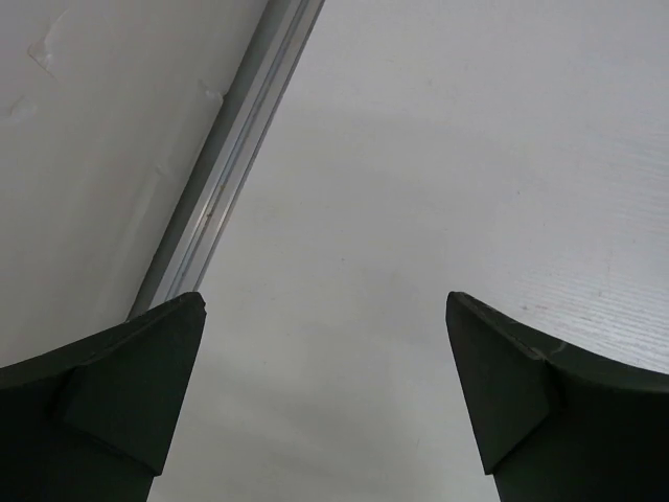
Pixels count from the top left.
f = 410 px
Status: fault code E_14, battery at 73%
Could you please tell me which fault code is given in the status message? Fault code E_14.
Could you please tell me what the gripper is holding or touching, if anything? The gripper doesn't appear to be holding anything, as the space between its fingers is empty.
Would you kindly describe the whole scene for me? Two dark gripper fingers reach in from the lower left and lower right, over a plain, pale grey surface with a few small specks. A metallic strip runs diagonally across the upper left, and beyond it is a pale, slightly creased or scuffed area. No loose objects stand out in the view.
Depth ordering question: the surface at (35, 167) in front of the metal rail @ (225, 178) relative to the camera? Yes
